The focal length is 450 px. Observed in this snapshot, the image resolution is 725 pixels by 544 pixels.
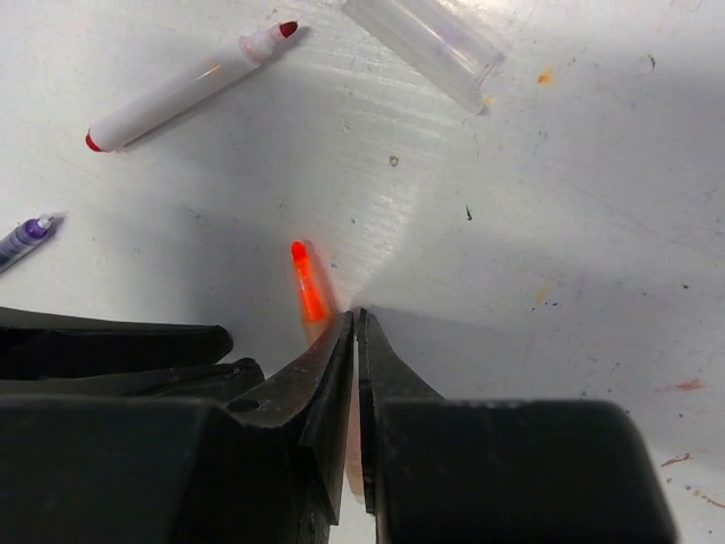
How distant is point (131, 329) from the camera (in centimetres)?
14.3

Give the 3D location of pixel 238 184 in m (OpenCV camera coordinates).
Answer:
(-0.044, -0.028, 0.147)

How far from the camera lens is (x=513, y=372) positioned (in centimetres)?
14.0

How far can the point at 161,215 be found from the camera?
163 millimetres

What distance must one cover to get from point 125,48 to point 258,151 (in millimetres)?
55

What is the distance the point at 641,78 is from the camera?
0.10 metres

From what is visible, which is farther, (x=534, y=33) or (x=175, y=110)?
(x=175, y=110)

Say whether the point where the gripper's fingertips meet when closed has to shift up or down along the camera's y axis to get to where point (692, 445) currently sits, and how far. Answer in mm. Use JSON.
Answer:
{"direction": "down", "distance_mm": 34}

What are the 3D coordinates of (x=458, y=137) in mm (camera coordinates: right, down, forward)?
(23, -35, 118)

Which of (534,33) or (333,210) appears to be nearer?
(534,33)

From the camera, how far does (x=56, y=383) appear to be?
10.7 centimetres

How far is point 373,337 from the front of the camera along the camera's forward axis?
11.7cm

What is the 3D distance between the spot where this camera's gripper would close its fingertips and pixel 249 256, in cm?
4.4

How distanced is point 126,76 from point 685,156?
0.16 metres

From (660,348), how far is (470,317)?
0.05m

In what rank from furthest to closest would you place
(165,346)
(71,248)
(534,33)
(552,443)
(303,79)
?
(71,248)
(165,346)
(303,79)
(534,33)
(552,443)

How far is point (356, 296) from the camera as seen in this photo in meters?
0.15

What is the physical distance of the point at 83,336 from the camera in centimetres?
13.0

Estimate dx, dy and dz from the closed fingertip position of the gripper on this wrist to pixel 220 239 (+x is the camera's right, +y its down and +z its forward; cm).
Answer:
(-4.8, -2.9, 0.9)

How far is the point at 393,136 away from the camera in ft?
0.41

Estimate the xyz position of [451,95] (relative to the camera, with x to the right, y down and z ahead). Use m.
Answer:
(0.021, -0.045, 0.115)

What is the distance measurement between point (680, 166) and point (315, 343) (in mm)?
98

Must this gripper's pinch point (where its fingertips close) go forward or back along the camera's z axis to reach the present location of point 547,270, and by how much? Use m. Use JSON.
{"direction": "back", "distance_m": 0.025}

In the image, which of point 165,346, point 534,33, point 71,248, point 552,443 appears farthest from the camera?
point 71,248

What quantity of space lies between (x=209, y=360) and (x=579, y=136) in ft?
0.48

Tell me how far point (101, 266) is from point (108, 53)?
8.5 cm

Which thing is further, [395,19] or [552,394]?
[552,394]
